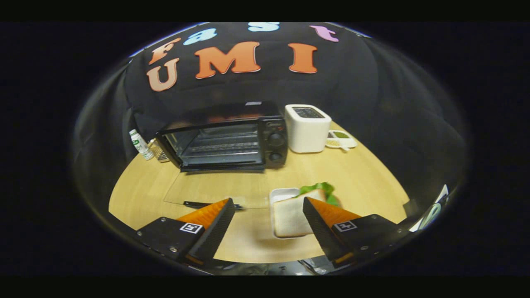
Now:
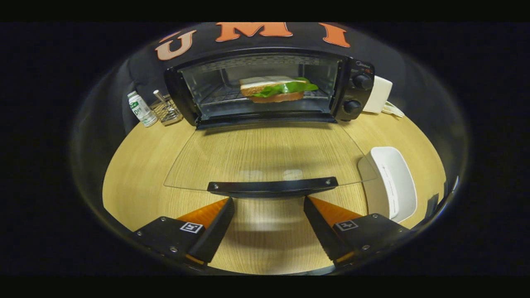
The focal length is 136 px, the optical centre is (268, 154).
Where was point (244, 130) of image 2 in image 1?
[209, 174]
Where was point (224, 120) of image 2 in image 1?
[196, 167]
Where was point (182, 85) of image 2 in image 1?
[168, 144]
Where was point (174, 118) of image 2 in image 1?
[166, 159]
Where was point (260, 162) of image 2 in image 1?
[213, 195]
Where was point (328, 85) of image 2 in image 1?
[260, 142]
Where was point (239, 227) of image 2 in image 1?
hidden
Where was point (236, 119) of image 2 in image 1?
[203, 167]
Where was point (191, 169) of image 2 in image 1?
[177, 196]
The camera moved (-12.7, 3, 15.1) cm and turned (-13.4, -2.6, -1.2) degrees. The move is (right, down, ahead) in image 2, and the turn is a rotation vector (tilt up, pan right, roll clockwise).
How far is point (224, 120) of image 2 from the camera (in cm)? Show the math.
Same point in image 1: (196, 167)
Lens distortion: too large to triangulate
Depth by eye ~ 26.3 cm
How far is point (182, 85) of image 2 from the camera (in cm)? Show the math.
Same point in image 1: (168, 144)
Lens distortion: too large to triangulate
Depth by eye ~ 17.8 cm
